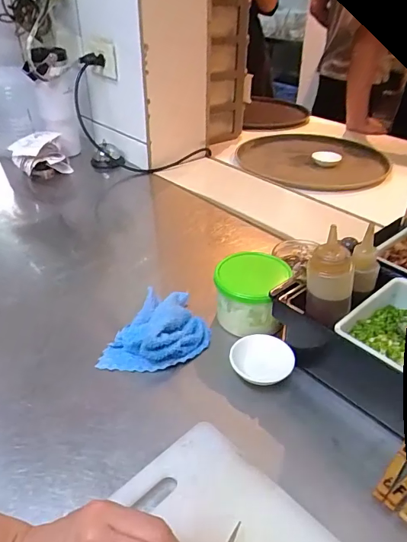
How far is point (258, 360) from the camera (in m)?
0.500
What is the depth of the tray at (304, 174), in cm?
110.1
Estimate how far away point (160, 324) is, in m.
0.520
